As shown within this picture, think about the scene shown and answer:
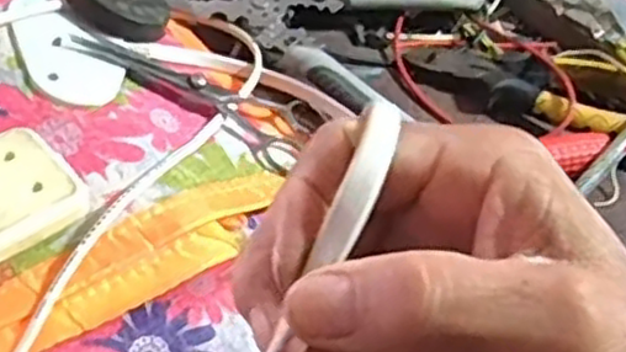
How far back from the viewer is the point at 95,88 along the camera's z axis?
41.0 centimetres

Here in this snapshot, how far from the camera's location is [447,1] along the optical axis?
53.3cm

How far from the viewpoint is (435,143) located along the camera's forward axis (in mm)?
218

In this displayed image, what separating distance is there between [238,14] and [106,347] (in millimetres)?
239

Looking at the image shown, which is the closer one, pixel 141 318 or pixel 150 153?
pixel 141 318

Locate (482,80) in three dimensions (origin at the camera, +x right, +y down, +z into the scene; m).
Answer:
(0.098, -0.055, 0.500)

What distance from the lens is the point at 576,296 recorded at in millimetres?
186

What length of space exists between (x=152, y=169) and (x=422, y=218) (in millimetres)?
191

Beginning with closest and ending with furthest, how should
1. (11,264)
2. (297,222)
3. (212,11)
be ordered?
(297,222) → (11,264) → (212,11)

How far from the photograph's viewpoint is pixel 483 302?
18.2cm

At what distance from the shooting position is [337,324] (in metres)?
0.189

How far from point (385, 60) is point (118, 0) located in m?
0.171

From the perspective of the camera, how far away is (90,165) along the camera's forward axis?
38.1cm

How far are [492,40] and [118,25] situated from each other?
0.772 ft

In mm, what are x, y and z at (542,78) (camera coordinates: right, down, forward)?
(134, -57, 505)

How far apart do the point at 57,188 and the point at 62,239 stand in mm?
22

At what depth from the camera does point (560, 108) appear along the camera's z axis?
48.3 cm

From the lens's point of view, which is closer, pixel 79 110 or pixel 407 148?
pixel 407 148

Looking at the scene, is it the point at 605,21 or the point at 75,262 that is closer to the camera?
the point at 75,262

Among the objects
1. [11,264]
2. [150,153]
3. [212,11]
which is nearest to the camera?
[11,264]

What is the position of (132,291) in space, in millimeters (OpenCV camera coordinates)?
(-75, 48, 348)

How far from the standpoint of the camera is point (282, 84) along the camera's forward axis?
18.50 inches

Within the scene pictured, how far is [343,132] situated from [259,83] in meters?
0.261
